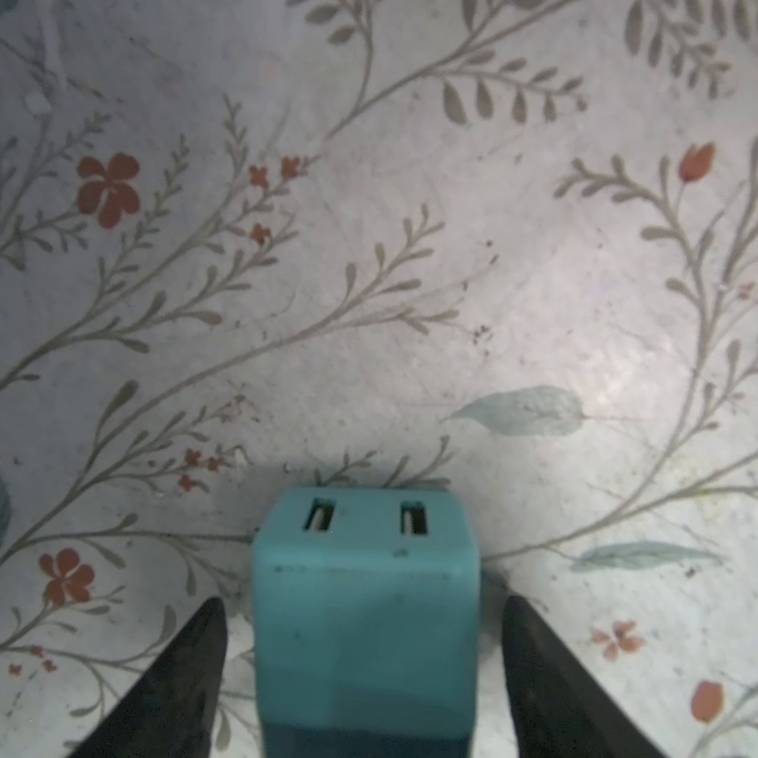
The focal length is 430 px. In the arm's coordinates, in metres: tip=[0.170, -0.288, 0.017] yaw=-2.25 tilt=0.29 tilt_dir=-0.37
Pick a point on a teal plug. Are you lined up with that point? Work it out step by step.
Teal plug: at (362, 655)
Going straight down, the gripper lands at: (359, 625)
Offset right in the picture ≈ 0.002 m
Offset up in the picture ≈ 0.013 m, after correcting for the viewing angle (in raw pixels, the point is below the landing spot)
Picture right, in the arm's axes = (cos(yaw), sin(yaw)) = (cos(-2.25), sin(-2.25)) = (-0.628, -0.778)
Picture up, in the arm's axes = (-sin(yaw), cos(yaw)) = (0.778, -0.628)
Move = offset right × picture right + offset up × picture up = 0.002 × (-0.628, -0.778) + 0.013 × (0.778, -0.628) = (0.009, -0.010) m
Goal = tip + move = (0.170, -0.288) + (0.009, -0.010) = (0.179, -0.298) m
Distance to move = √(0.009² + (-0.010)²) = 0.013 m
Lined up (within 0.02 m)? 0.013 < 0.02, so yes
